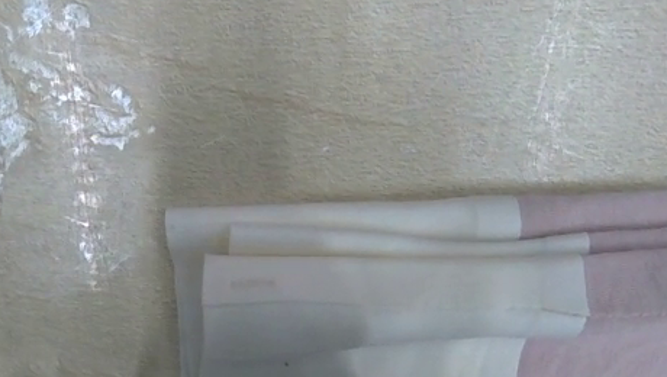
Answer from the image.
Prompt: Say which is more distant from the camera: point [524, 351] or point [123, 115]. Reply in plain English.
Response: Farther: point [524, 351]

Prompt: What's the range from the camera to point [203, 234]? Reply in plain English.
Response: Roughly 139 mm from the viewpoint.

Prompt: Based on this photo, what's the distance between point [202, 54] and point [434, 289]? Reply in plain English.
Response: Looks like 71 mm.

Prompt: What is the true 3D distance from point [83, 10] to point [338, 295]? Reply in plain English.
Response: Best guess: 79 mm.

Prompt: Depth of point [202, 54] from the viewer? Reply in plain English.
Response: I'd estimate 129 mm.

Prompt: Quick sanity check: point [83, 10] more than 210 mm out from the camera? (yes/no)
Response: no

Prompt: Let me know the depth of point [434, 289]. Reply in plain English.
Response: I'd say 142 mm.

